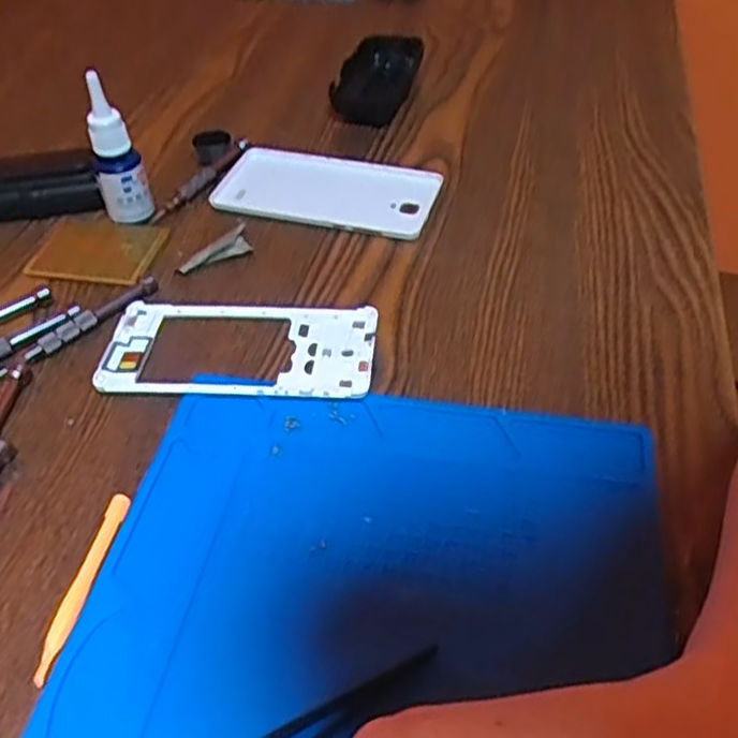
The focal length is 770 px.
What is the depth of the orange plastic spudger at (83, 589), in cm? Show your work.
Edge pixels: (126, 494), (33, 684)
Actual size ≈ 8.7 cm
Size in pixels = √((126 − 33)² + (684 − 494)²) = 212 px
Depth = focal length × actual size / size in pixels = 770 × 8.7 / 212 = 31.6 cm
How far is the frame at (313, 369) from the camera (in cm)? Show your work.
Edge pixels: (104, 349), (374, 355)
Actual size ≈ 14.4 cm
Size in pixels = √((374 − 104)² + (355 − 349)²) = 270 px
Depth = focal length × actual size / size in pixels = 770 × 14.4 / 270 = 41.1 cm
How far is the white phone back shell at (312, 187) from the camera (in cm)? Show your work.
Edge pixels: (226, 174), (433, 208)
Actual size ≈ 14.0 cm
Size in pixels = √((433 − 226)² + (208 − 174)²) = 210 px
Depth = focal length × actual size / size in pixels = 770 × 14.0 / 210 = 51.3 cm
